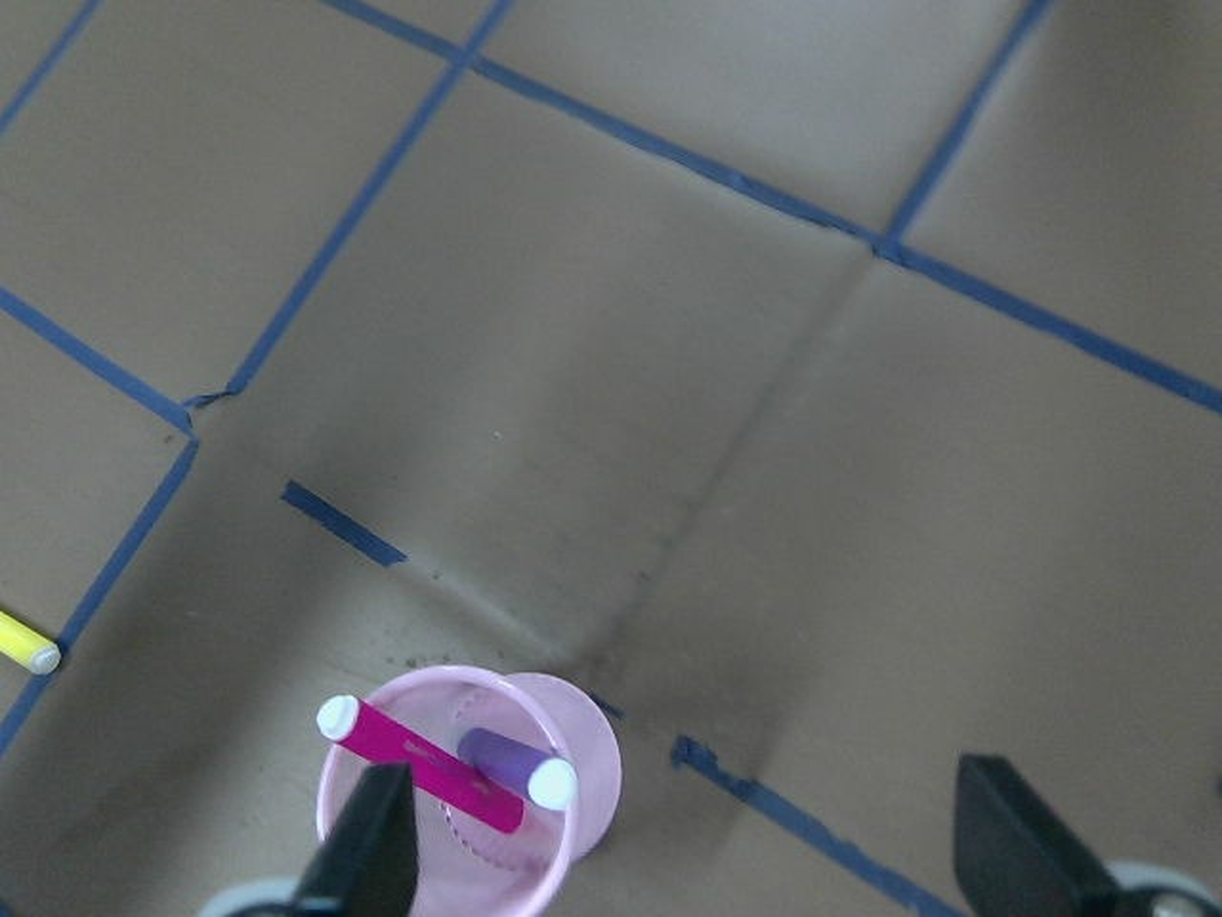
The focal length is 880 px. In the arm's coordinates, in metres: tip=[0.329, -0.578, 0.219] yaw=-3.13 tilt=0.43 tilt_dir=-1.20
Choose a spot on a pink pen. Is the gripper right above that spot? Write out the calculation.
Pink pen: pixel (354, 725)
Spot straight below the gripper: (733, 756)
Error right in the picture ≈ -0.115 m
Error up in the picture ≈ 0.013 m
Picture right, in the arm's axes = (cos(yaw), sin(yaw)) = (cos(-3.13), sin(-3.13)) = (-1.000, -0.012)
Picture up, in the arm's axes = (-sin(yaw), cos(yaw)) = (0.012, -1.000)
Move = error right × picture right + error up × picture up = -0.115 × (-1.000, -0.012) + 0.013 × (0.012, -1.000) = (0.115, -0.012) m
Target = tip + move = (0.329, -0.578) + (0.115, -0.012) = (0.444, -0.590) m
Length of the move = √(0.115² + (-0.012)²) = 0.116 m
Lined up (within 0.02 m)? 0.116 ≥ 0.02, so no
